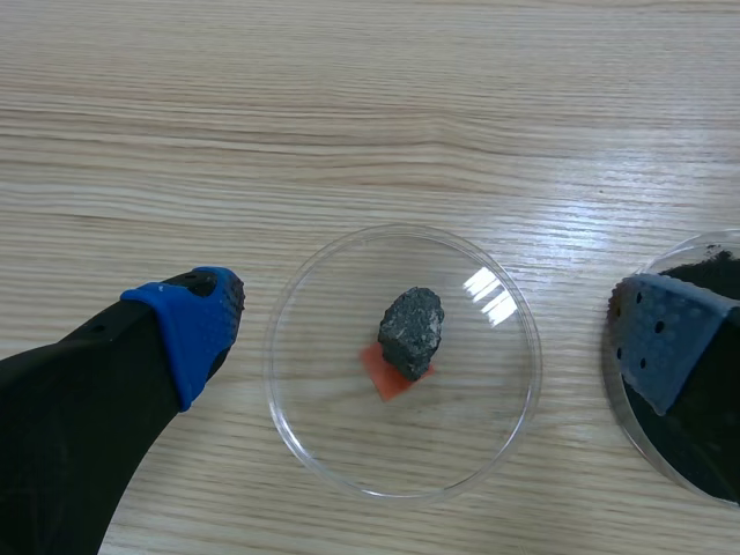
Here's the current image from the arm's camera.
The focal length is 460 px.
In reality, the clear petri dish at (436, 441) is 9.9 centimetres wide.
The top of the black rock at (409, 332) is 1.9 centimetres above the tabletop.
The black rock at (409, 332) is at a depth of 14.7 centimetres.
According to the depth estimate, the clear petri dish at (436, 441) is 15.6 centimetres from the camera.
